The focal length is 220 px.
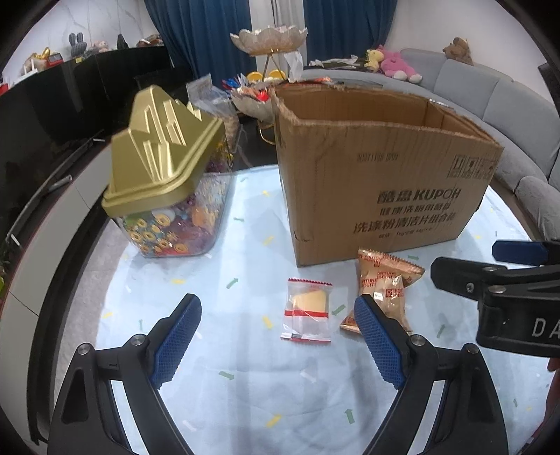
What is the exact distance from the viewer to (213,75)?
5.920ft

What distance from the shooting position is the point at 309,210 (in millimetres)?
162

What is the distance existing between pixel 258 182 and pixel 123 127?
152.6 centimetres

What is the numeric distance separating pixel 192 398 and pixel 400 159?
25.7 centimetres

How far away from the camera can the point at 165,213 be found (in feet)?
0.64

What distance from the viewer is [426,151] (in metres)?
0.12

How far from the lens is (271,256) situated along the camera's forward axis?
239 millimetres

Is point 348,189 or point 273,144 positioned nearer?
point 348,189

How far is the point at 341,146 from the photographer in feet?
0.40

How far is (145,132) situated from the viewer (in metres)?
0.17

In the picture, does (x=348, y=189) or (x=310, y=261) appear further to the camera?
(x=310, y=261)

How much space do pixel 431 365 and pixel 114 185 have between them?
0.28 m

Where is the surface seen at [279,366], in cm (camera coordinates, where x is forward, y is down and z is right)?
(15.9, 10.9, 0.2)

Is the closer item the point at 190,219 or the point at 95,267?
the point at 190,219

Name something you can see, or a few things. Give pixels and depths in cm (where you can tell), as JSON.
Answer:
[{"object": "yellow snack", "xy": [308, 312], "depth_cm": 18.0}, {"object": "grey sofa", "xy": [508, 105]}, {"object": "open cardboard box", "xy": [378, 182], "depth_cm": 14.4}, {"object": "tiered snack bowl", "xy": [270, 42]}, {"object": "gold lid", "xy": [168, 196], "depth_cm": 17.8}, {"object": "dark cabinet", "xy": [70, 88]}]

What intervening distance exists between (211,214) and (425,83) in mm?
2382

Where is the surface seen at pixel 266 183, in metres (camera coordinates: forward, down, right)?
(0.332, -0.086, -0.017)

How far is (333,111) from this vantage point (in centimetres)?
22.9
